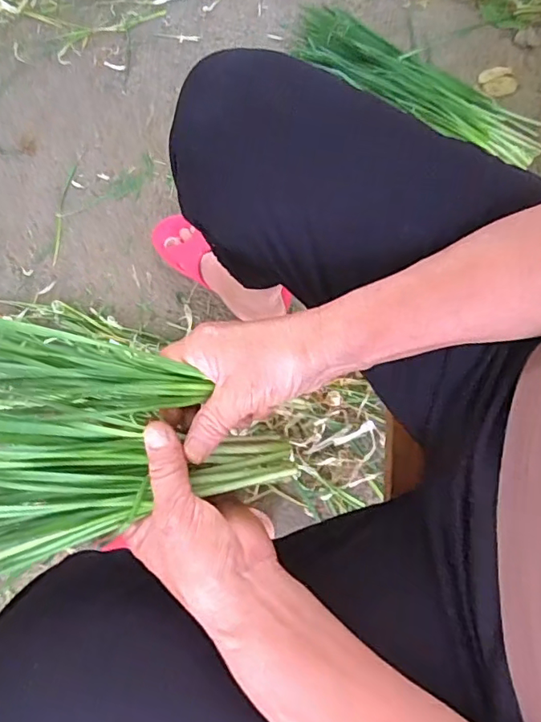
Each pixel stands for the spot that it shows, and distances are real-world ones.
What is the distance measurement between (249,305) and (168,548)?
0.438 m

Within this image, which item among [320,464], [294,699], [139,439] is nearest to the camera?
[294,699]

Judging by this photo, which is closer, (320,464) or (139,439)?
(139,439)

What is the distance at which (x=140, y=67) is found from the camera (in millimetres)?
819

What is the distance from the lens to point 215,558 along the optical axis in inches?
12.02

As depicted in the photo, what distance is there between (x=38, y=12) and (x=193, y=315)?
25.00 inches

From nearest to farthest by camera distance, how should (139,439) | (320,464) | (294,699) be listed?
1. (294,699)
2. (139,439)
3. (320,464)

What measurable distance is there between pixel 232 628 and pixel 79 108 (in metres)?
0.827

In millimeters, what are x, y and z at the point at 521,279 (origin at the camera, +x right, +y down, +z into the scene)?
(144, -52, 309)

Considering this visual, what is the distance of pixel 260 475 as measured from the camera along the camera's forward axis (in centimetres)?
34.6

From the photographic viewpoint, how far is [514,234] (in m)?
0.317

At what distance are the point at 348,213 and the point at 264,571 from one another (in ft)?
0.767

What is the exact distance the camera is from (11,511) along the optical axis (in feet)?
1.043

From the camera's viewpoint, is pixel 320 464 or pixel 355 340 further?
pixel 320 464

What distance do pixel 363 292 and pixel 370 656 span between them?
19.6cm

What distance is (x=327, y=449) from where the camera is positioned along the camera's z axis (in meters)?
0.746

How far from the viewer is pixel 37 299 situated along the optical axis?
30.31 inches

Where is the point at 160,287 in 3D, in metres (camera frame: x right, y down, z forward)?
(-0.174, -0.122, 0.786)

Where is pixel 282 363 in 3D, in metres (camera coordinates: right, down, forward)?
(0.006, -0.003, 0.313)

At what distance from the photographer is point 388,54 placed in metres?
0.797

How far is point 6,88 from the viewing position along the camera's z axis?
0.794 m

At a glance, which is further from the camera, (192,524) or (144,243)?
(144,243)

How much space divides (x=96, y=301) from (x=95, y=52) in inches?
17.92
